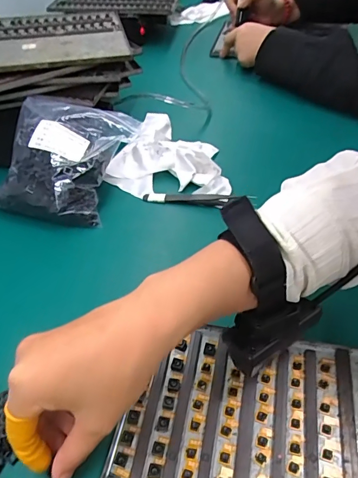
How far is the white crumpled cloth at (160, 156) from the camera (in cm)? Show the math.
Opposite edges: (104, 180), (228, 180)
Real span ≈ 16.3 cm
Apparent span = 228 - 104 = 124 px
Focal length ≈ 400 px
Distance from the camera = focal length * real span / apparent span = 400 * 16.3 / 124 = 52.6 cm
